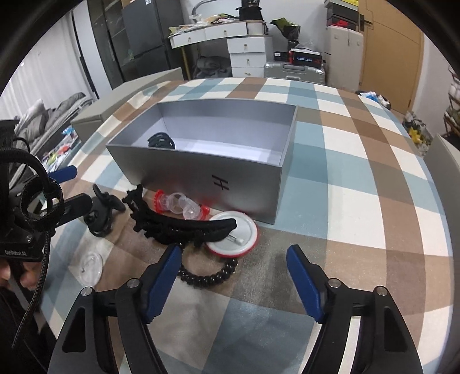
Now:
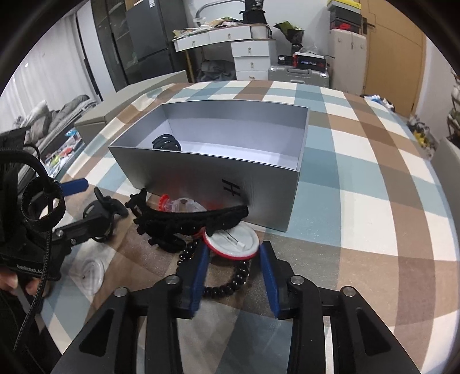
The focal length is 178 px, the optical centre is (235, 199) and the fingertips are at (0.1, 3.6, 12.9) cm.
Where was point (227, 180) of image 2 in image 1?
[217, 175]
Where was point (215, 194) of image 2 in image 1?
[206, 189]
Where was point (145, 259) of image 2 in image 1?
[142, 251]
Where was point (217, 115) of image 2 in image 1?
[209, 113]
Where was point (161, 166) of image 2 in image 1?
[155, 163]
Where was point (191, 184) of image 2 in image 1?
[183, 179]
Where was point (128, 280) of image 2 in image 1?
[126, 272]
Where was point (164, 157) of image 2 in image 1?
[159, 155]
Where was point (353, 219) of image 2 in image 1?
[341, 213]
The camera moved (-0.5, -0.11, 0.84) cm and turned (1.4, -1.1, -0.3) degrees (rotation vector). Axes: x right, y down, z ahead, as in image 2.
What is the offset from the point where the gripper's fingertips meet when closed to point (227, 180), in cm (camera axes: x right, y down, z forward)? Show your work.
Same point in image 1: (217, 175)
Lens distortion: small
With the camera's turn undone = (217, 175) rotated by (-1.4, 1.1, 0.3) degrees = (221, 179)
Disparity in x = 221 - 227 = -6 px, too small to triangulate
Estimated depth: about 11.3 cm
Right of the camera = (x - centre x) * depth / focal length = (227 - 235) * 11.3 / 178 = -0.5 cm
Down from the camera = (y - centre y) * depth / focal length = (180 - 199) * 11.3 / 178 = -1.2 cm
From the fingertips = (right, down, depth) - fingertips = (-0.5, -1.2, 11.3) - (0.1, 3.6, 12.9) = (-0.6, -4.8, -1.6) cm
Between the fingers? no
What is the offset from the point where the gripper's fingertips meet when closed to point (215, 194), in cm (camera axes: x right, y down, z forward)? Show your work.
Same point in image 1: (206, 189)
Lens distortion: small
With the camera's turn undone = (206, 189) rotated by (-1.4, 1.1, 0.3) degrees = (210, 193)
Disparity in x = 210 - 215 = -5 px, too small to triangulate
Estimated depth: about 13.0 cm
Right of the camera = (x - centre x) * depth / focal length = (215 - 235) * 13.0 / 178 = -1.5 cm
Down from the camera = (y - centre y) * depth / focal length = (194 - 199) * 13.0 / 178 = -0.4 cm
From the fingertips = (right, down, depth) - fingertips = (-1.5, -0.4, 13.0) - (0.1, 3.6, 12.9) = (-1.6, -4.0, 0.1) cm
Between the fingers? no
